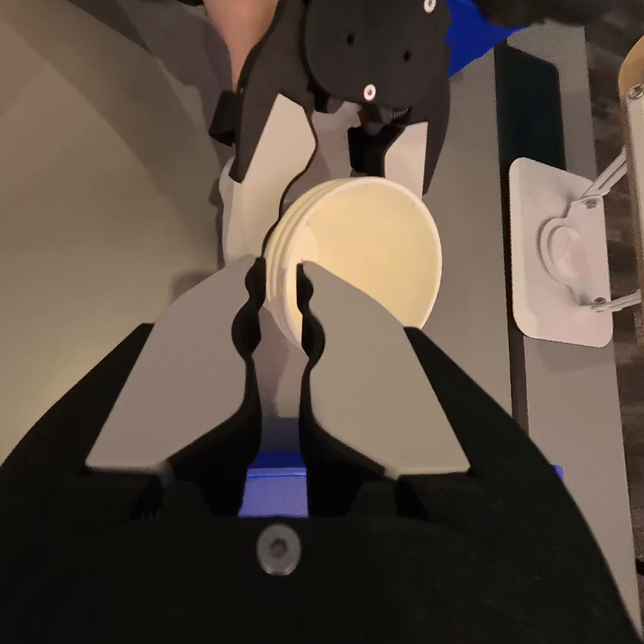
For pixel <484, 313> and pixel <216, 61>, whose distance to the camera is larger?
Answer: Pixel <484, 313>
I'd like the distance from the camera to pixel <504, 449>.
Answer: 7.2 cm
Is pixel <588, 201> more remote from the camera than pixel <622, 406>? Write 1 for yes and 0 for no.
Answer: 0
Depth estimate for pixel <281, 263>, please.
Answer: 14.9 cm
depth from camera for pixel <260, 220>
Answer: 17.0 cm
Length of the straight line joining pixel <216, 61> and pixel <504, 449>?
Answer: 39.1 cm
